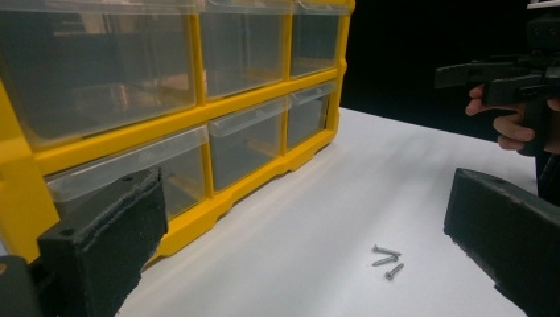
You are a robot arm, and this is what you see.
The distance between the lens and pixel column 399, row 201 is 334 mm.
Pixel column 168, row 213 lies at roughly 250 mm from the camera.
Measured from the camera, the closer of pixel column 270, row 211 and pixel column 428, row 252 is pixel column 428, row 252.
By my estimate, pixel column 542, row 36 is 303 mm from the camera.
Measured from the camera, pixel column 181, row 38 is 208 mm away.
The estimated depth of pixel column 180, row 87 from the camera is 221 mm.
